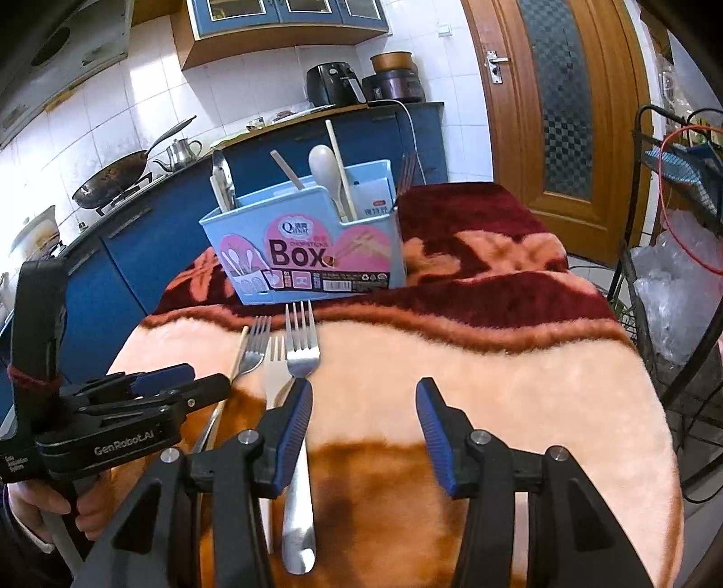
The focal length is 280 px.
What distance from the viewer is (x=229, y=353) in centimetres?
23.2

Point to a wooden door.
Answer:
(556, 104)

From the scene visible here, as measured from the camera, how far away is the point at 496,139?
103.5cm

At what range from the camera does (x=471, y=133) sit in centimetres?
117.9

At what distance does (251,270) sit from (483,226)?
0.894 feet

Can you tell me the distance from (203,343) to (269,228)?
13.8 cm

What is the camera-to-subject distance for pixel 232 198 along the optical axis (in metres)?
0.268

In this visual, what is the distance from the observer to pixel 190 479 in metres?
0.061

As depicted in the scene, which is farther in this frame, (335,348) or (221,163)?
(221,163)

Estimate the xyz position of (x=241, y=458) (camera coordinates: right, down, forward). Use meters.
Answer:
(-0.035, 0.041, 0.066)

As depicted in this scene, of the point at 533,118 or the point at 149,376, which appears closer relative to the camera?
the point at 149,376

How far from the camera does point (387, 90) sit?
107.5 centimetres

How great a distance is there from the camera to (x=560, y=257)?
0.796 feet

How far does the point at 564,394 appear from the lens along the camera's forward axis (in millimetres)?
133

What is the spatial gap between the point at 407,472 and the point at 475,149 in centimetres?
159.2

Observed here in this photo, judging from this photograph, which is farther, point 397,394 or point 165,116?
point 165,116

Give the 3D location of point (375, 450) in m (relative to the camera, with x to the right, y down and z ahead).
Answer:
(0.007, 0.076, 0.142)

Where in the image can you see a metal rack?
(637,301)

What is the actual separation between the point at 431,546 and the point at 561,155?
1458 mm
